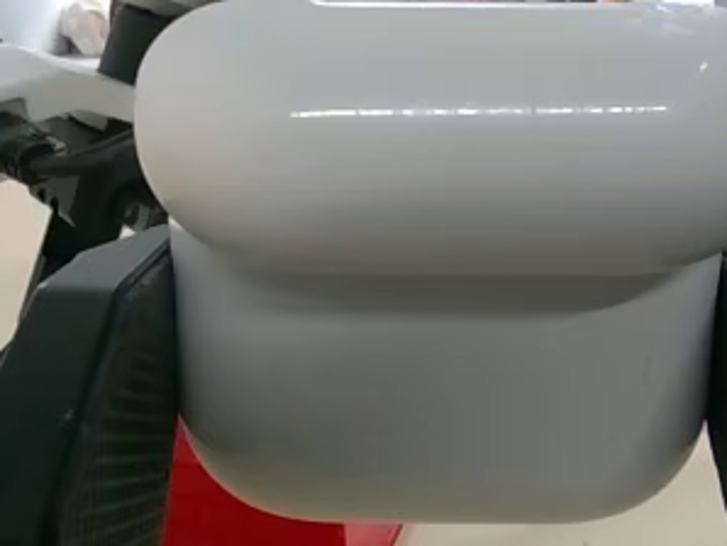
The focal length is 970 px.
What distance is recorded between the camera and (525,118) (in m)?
0.075

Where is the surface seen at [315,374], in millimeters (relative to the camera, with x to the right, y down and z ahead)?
(-4, 9, 86)

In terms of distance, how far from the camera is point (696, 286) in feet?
0.279

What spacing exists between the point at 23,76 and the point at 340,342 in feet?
0.781

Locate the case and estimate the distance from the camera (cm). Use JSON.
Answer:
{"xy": [442, 271], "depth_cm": 8.0}

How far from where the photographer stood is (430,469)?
0.295ft

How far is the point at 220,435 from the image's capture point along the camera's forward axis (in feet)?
0.295

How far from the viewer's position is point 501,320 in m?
0.084

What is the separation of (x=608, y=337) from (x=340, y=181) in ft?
0.093

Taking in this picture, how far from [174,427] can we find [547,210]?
39 millimetres

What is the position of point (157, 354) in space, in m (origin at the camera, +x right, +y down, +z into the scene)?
(-0.018, 0.007, 0.085)

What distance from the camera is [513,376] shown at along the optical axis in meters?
0.086

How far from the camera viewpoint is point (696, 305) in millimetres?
86

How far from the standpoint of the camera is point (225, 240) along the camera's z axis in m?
0.079

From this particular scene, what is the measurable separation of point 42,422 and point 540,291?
42 mm
